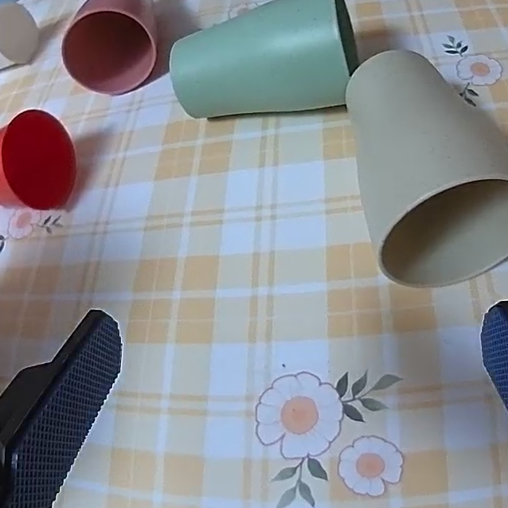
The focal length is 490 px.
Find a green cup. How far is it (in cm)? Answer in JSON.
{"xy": [288, 54], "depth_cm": 26.3}
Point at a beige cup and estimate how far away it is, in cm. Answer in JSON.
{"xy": [447, 148], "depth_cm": 18.7}
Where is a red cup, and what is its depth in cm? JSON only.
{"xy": [23, 166], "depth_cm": 28.5}
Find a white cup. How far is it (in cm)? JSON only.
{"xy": [5, 40], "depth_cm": 41.0}
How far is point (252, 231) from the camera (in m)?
0.265
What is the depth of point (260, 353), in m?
0.224
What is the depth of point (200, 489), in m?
0.189
